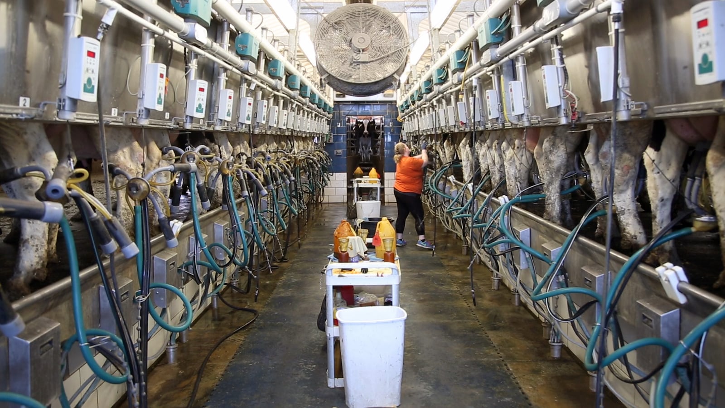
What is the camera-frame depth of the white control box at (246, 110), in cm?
489.1
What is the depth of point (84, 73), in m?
2.062
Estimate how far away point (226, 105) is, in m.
4.137
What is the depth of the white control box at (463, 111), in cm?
559.0
